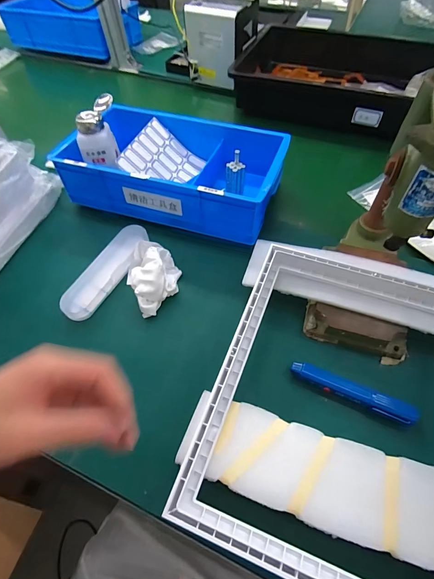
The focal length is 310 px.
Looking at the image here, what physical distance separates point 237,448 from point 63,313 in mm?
301

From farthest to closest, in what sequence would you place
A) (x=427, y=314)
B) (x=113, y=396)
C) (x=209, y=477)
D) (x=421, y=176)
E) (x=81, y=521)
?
(x=81, y=521), (x=427, y=314), (x=209, y=477), (x=421, y=176), (x=113, y=396)

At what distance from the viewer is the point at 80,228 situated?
548mm

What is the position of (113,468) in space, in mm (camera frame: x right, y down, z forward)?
(-117, 202, 345)

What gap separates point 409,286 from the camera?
0.38m

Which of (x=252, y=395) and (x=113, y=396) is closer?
(x=113, y=396)

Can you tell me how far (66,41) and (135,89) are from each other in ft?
0.66

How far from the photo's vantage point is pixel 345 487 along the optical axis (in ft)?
0.95

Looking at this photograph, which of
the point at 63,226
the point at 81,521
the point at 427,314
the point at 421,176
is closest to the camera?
the point at 421,176

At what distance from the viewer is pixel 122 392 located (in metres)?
0.23

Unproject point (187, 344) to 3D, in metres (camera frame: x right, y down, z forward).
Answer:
(-0.040, 0.075, 0.419)

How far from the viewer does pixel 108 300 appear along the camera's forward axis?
0.47m

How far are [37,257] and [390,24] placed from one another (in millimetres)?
1166

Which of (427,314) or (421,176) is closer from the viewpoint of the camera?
(421,176)

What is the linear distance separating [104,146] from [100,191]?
0.07m

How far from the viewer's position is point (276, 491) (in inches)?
11.53

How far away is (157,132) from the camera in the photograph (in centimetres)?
56.9

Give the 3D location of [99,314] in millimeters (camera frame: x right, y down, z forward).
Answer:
(-172, 38, 457)

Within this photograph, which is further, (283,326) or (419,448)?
(283,326)

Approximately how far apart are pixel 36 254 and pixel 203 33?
59.2 centimetres

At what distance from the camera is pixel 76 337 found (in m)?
0.44

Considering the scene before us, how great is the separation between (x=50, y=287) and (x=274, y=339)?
0.34 meters

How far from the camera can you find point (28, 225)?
0.53m
